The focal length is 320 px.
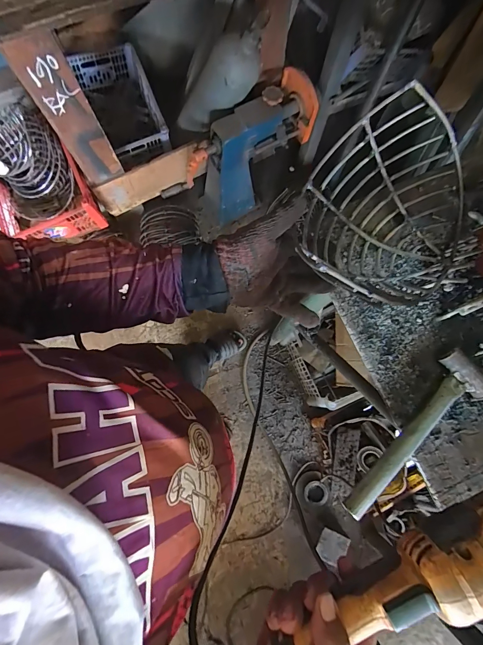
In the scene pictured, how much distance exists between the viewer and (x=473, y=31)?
0.76m

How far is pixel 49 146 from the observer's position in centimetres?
110.4

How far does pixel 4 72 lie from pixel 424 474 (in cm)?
163.4

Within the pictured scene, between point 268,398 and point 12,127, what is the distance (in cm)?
128.7

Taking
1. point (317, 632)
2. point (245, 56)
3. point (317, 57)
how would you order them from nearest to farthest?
point (317, 632) < point (245, 56) < point (317, 57)

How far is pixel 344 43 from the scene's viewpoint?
94.6 cm

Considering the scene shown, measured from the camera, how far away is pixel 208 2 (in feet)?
3.90

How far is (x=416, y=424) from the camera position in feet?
1.28

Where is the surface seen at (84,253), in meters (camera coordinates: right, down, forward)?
(-0.157, -0.069, 0.321)

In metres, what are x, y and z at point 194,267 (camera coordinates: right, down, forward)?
(-0.052, -0.061, 0.358)

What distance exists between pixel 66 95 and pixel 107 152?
214 mm

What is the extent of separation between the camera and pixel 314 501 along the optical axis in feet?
3.81

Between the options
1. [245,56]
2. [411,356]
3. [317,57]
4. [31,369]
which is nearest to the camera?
[31,369]

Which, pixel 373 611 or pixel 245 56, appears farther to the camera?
pixel 245 56

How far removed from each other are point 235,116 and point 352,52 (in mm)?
392

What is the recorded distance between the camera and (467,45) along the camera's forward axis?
78.4 centimetres

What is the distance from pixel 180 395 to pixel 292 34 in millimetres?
1411

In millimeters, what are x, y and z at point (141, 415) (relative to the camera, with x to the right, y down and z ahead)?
(-84, 78, 269)

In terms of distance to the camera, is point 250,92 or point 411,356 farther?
point 250,92

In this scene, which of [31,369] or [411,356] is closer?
[31,369]

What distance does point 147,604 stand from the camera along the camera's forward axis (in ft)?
0.77

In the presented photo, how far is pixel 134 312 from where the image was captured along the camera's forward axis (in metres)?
0.35

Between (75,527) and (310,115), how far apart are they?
4.141ft
